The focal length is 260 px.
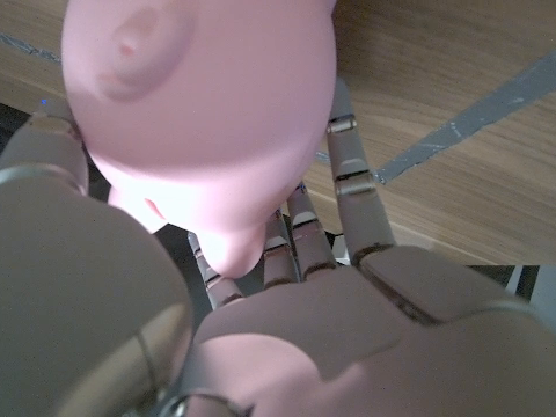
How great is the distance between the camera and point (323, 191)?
20.7 cm

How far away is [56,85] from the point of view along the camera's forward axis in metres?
0.185

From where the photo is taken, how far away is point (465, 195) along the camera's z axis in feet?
0.577

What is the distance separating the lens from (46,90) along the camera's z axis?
19.7 cm

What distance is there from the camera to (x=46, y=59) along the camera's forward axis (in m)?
0.160

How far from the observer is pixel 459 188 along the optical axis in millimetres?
171
